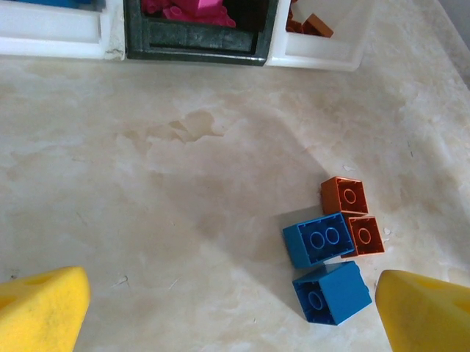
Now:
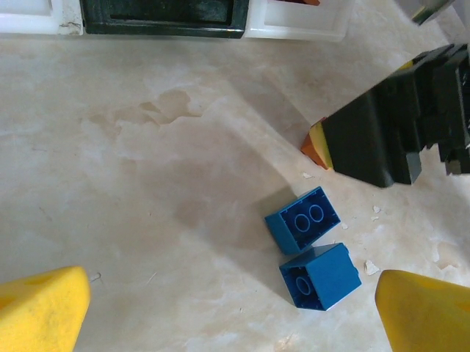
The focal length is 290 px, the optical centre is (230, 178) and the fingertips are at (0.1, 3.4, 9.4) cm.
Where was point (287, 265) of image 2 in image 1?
[300, 279]
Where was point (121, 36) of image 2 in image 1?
[157, 61]
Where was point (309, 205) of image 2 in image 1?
[326, 227]
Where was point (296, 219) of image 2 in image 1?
[311, 236]
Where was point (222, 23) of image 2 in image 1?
[247, 53]
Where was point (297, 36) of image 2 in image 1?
[314, 65]
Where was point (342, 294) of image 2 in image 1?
[353, 310]
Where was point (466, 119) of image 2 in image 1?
out of view
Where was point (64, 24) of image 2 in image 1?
[110, 51]
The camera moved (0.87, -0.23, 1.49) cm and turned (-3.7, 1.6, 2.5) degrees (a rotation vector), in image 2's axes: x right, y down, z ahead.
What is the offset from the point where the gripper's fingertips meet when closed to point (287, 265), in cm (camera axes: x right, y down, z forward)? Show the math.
Match in image 1: (300, 279)
Lens distortion: small, but the parallax is too slight for a reliable depth
Depth ≈ 20.8 cm
Right of the camera = (x - centre x) * depth / focal length = (287 - 230) * 20.8 / 290 = 4.1 cm
Down from the camera = (y - centre y) * depth / focal length = (265 - 178) * 20.8 / 290 = 6.2 cm
Offset = (right, down, depth) - fingertips = (4.1, 6.2, 20.8) - (0.1, 3.4, 9.4) = (4.0, 2.8, 11.4) cm
Would the fingertips close on that exact spot? no
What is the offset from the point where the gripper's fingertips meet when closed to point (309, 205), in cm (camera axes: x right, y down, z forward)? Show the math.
Match in image 1: (326, 227)
Lens distortion: small
With the camera's turn undone = (326, 227) rotated by (3.7, -1.6, -2.5) degrees = (318, 204)
Disparity in x = 318 - 309 = 9 px, too small to triangulate
Depth ≈ 22.2 cm
Right of the camera = (x - centre x) * depth / focal length = (309 - 230) * 22.2 / 290 = 6.0 cm
Down from the camera = (y - centre y) * depth / focal length = (205 - 178) * 22.2 / 290 = 2.1 cm
Offset = (right, down, depth) - fingertips = (6.0, 2.1, 22.2) - (0.1, 3.4, 9.4) = (5.9, -1.3, 12.8) cm
Would the fingertips close on that exact spot? no
